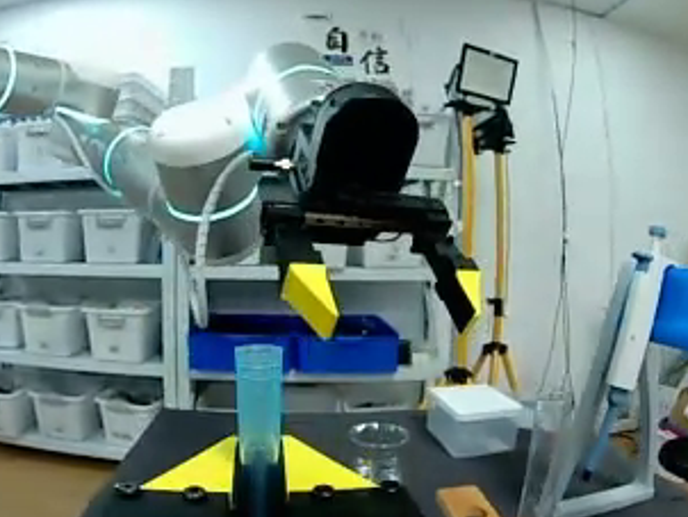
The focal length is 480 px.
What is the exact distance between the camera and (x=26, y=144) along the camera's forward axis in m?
1.801

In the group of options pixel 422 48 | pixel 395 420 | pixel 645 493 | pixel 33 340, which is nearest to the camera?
pixel 645 493

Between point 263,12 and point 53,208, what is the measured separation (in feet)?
5.190

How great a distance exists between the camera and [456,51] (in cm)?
254.4

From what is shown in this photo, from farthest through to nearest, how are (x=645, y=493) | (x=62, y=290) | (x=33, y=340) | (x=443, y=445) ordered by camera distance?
(x=62, y=290)
(x=33, y=340)
(x=443, y=445)
(x=645, y=493)

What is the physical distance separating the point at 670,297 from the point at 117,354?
1.969m

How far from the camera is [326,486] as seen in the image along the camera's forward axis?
0.089 m

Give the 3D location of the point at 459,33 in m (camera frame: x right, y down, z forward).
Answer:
(0.714, -1.304, 2.548)

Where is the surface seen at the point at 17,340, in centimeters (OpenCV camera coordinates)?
(-150.7, 38.5, 184.1)

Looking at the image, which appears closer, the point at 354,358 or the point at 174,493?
the point at 174,493

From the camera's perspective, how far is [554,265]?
2.572m

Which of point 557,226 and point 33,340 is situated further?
point 557,226

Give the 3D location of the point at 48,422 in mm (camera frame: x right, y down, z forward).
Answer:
(-1340, 770, 1825)

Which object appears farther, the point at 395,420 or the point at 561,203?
the point at 561,203

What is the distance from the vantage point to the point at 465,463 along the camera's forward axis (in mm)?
585

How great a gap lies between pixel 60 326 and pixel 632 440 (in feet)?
9.945

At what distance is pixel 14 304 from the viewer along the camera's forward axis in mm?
1827

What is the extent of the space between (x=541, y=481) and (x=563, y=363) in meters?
2.703

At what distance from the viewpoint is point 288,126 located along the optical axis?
380 millimetres

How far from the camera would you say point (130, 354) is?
1.840 metres

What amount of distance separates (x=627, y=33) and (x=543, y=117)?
1152mm

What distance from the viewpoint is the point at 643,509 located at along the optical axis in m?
0.409

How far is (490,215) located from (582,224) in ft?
2.184
